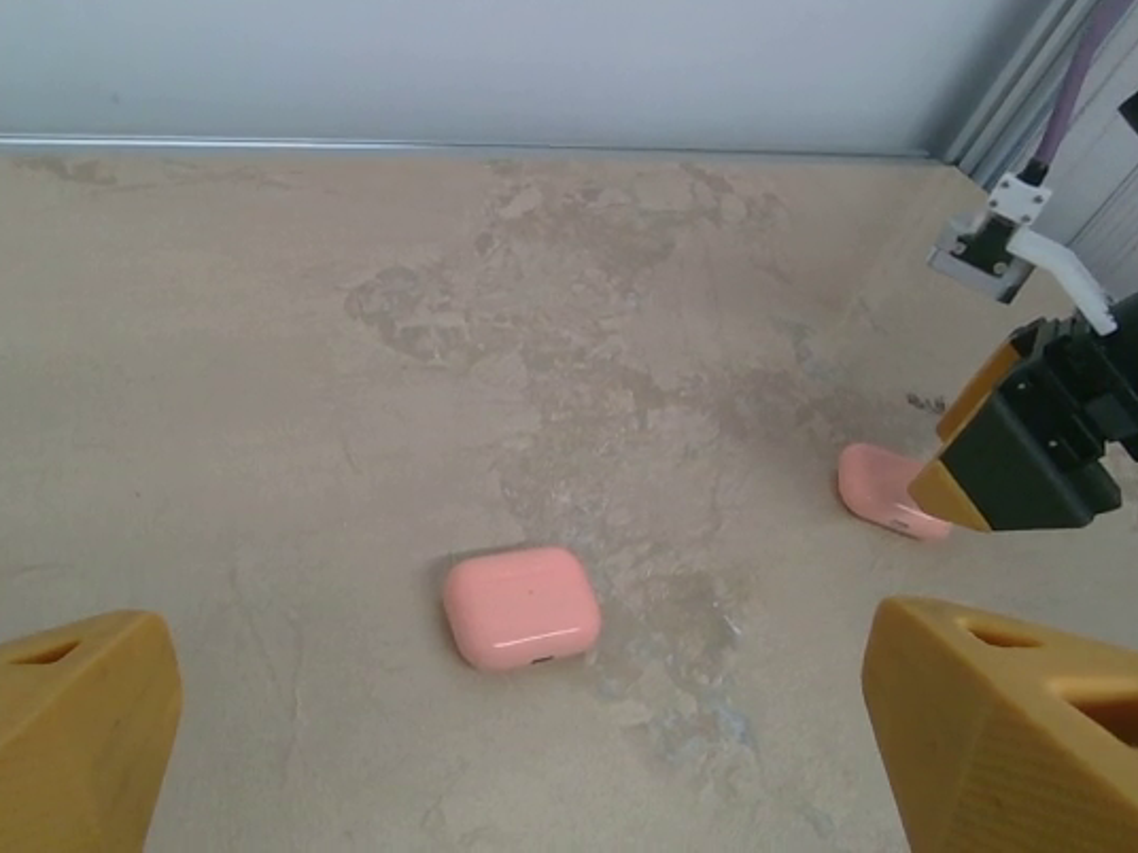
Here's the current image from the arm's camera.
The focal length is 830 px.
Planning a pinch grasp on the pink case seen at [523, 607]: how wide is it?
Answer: 0.058 metres
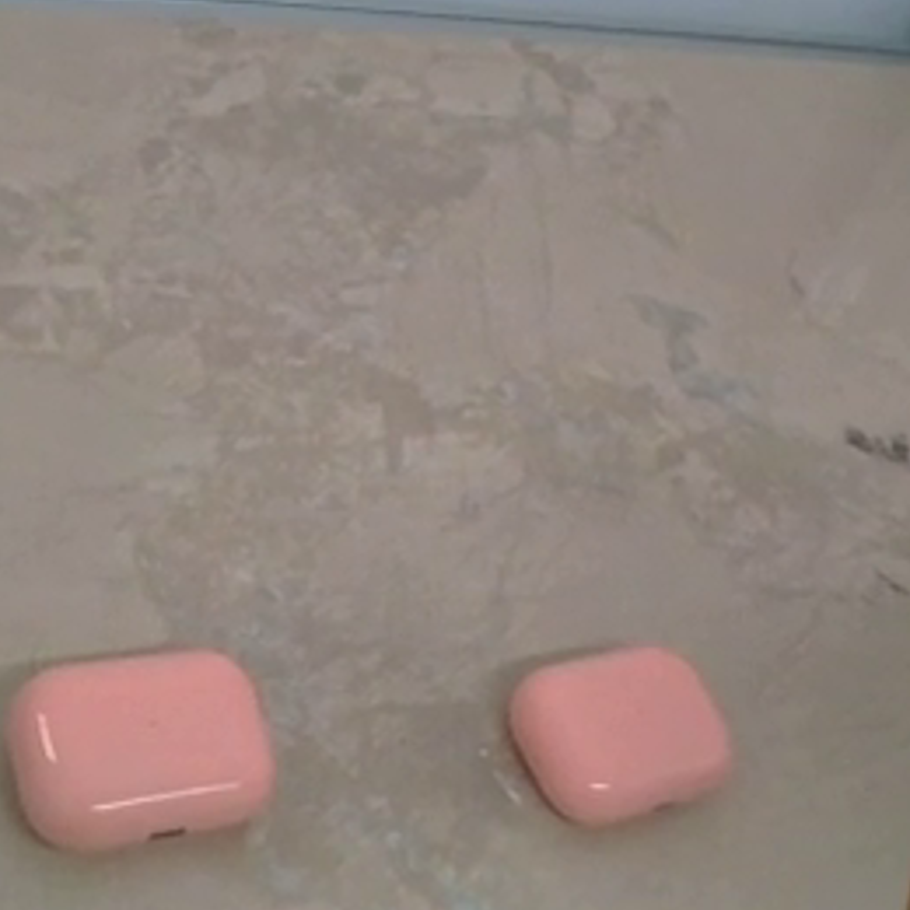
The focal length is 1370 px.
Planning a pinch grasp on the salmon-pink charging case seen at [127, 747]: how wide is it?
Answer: 0.058 metres
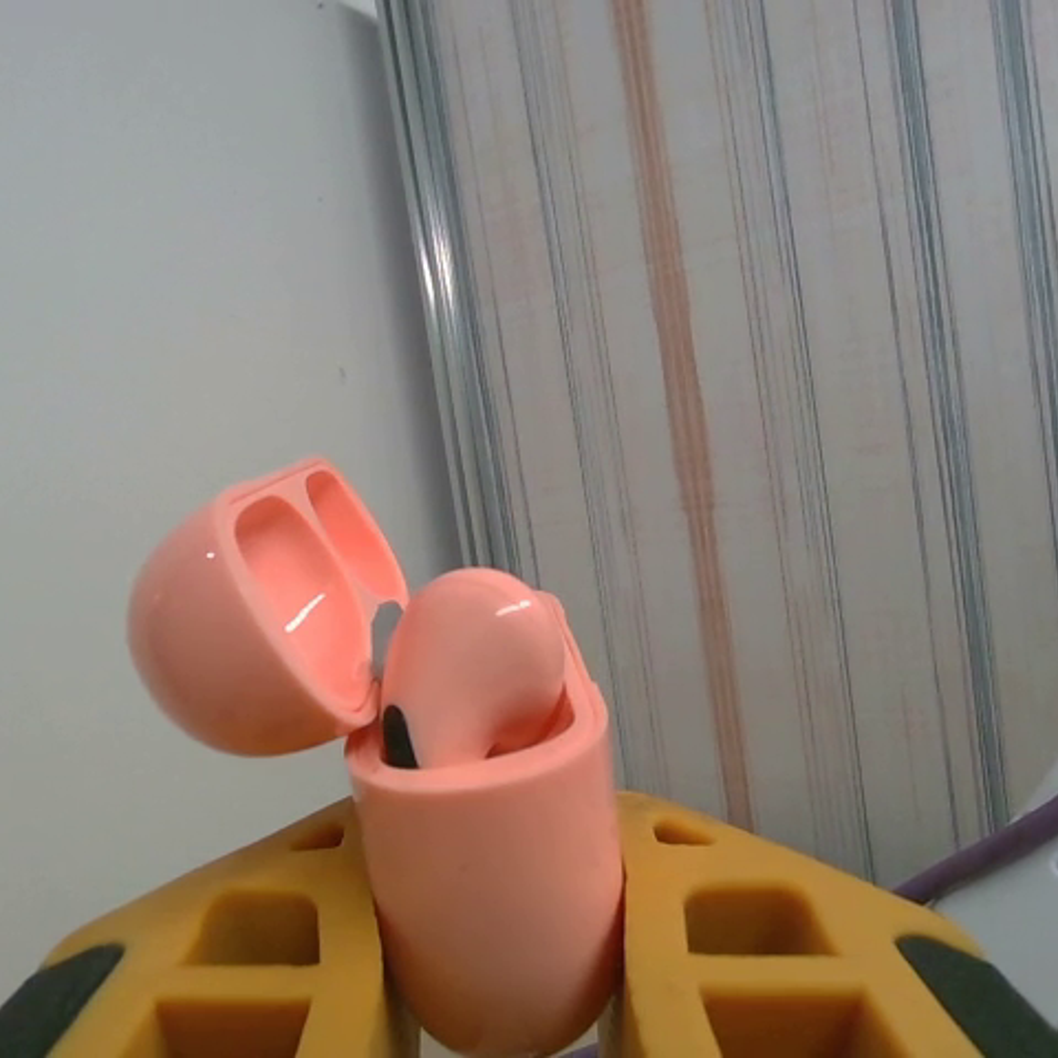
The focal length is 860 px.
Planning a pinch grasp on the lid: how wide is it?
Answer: 0.023 metres
